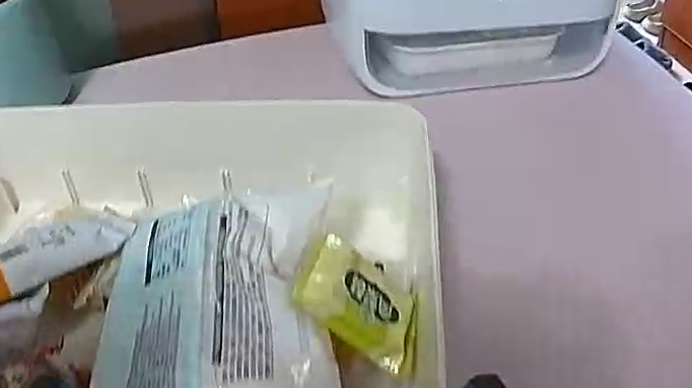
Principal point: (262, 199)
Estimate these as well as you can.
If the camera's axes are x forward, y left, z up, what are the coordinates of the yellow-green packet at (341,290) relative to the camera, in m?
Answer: [0.278, -0.034, -0.033]
